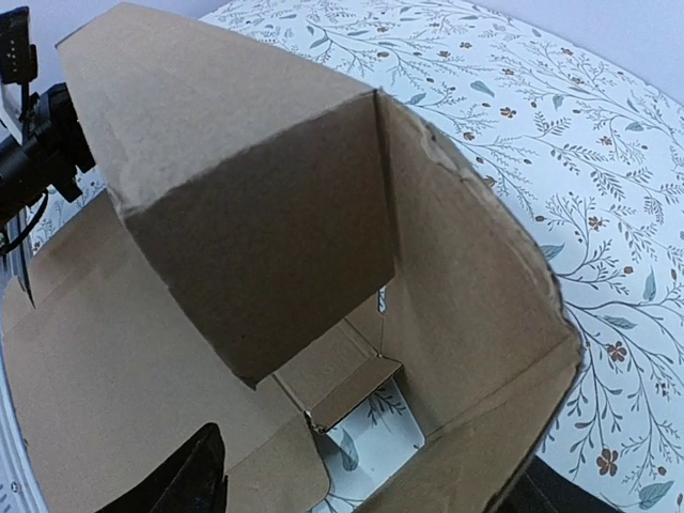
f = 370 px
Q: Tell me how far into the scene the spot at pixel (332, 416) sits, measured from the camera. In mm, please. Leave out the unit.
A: 207
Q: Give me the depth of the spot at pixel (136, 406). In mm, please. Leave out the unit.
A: 225
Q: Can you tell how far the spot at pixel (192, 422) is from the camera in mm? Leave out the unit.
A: 216
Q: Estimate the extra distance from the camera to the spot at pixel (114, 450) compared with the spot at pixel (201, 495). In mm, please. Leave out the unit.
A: 133
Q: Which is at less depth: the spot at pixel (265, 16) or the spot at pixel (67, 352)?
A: spot at pixel (67, 352)
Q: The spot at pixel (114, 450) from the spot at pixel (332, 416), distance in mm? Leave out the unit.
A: 172
